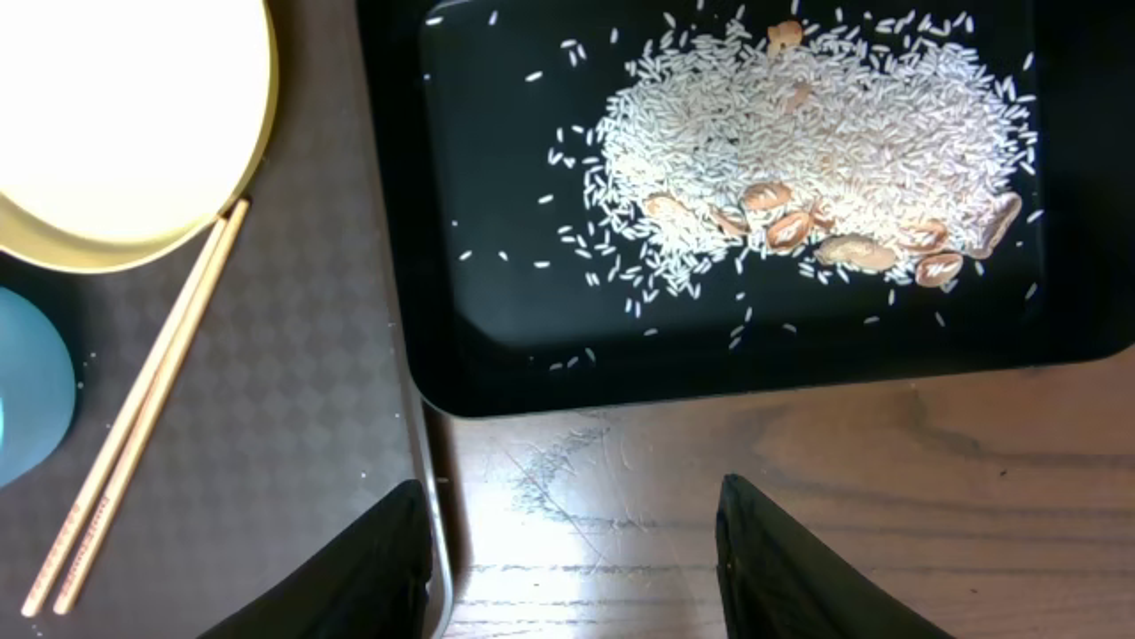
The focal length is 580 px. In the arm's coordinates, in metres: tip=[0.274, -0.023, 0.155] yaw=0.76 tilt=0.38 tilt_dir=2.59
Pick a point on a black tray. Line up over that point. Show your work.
Black tray: at (506, 318)
Spot straight below the gripper: (601, 371)
Error right in the picture ≈ -0.043 m
Error up in the picture ≈ 0.023 m
Picture right, in the arm's axes = (cos(yaw), sin(yaw)) = (cos(0.76), sin(0.76)) = (0.725, 0.689)
Picture up, in the arm's axes = (-sin(yaw), cos(yaw)) = (-0.689, 0.725)
Move = error right * picture right + error up * picture up = -0.043 * (0.725, 0.689) + 0.023 * (-0.689, 0.725) = (-0.047, -0.013) m
New position = tip + move = (0.274, -0.023) + (-0.047, -0.013) = (0.227, -0.036) m
Distance to move = sqrt((-0.047)^2 + (-0.013)^2) = 0.049 m
Lined up already (within 0.02 m)? 0.049 >= 0.02, so no
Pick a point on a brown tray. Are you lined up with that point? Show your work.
Brown tray: at (289, 433)
Spot straight below the gripper: (601, 371)
Error right in the picture ≈ -0.150 m
Error up in the picture ≈ -0.035 m
Picture right, in the arm's axes = (cos(yaw), sin(yaw)) = (cos(0.76), sin(0.76)) = (0.725, 0.689)
Picture up, in the arm's axes = (-sin(yaw), cos(yaw)) = (-0.689, 0.725)
Move = error right * picture right + error up * picture up = -0.150 * (0.725, 0.689) + (-0.035) * (-0.689, 0.725) = (-0.085, -0.129) m
New position = tip + move = (0.274, -0.023) + (-0.085, -0.129) = (0.189, -0.152) m
Distance to move = sqrt((-0.085)^2 + (-0.129)^2) = 0.154 m
Lined up (within 0.02 m)? 0.154 >= 0.02, so no
